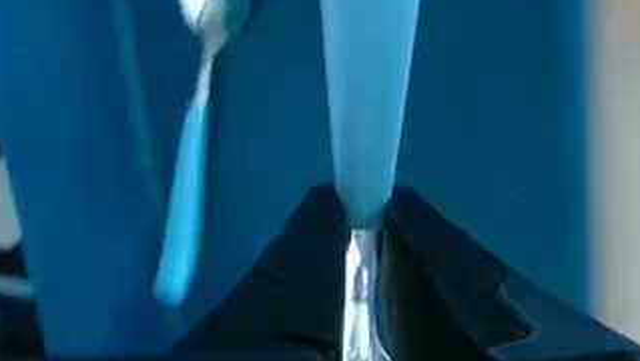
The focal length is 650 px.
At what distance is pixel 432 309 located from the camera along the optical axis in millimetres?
75

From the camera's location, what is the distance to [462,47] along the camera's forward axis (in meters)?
0.215

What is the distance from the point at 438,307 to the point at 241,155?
7.72 inches

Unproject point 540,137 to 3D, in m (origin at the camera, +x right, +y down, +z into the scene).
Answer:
(0.073, -0.014, 0.216)

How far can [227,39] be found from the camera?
0.797 feet

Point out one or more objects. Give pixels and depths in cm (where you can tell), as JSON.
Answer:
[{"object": "teal handle", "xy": [360, 187], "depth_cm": 9.4}, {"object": "silver bowl", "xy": [364, 353]}]

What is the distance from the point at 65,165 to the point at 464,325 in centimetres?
20.6

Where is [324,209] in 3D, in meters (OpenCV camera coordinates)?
(0.001, 0.004, 0.095)

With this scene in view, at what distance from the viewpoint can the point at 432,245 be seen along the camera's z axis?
0.273 feet

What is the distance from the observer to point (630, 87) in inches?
7.84

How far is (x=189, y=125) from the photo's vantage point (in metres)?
0.257

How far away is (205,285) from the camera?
0.959 ft

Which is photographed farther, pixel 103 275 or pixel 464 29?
pixel 103 275

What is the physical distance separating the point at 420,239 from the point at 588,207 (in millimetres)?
152

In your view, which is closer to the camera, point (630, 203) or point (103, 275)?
point (630, 203)

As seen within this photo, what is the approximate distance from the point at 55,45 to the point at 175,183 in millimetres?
72

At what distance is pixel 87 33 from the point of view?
245 mm
